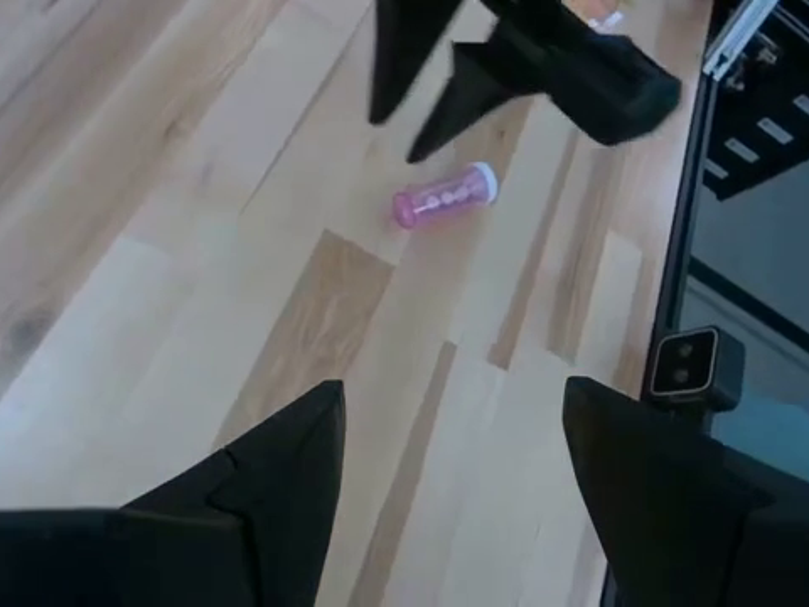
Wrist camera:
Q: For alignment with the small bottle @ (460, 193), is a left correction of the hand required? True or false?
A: false
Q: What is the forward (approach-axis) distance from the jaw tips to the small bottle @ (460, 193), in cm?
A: 25.3cm
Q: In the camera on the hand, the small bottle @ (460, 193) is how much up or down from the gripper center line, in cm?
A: up 0.6cm
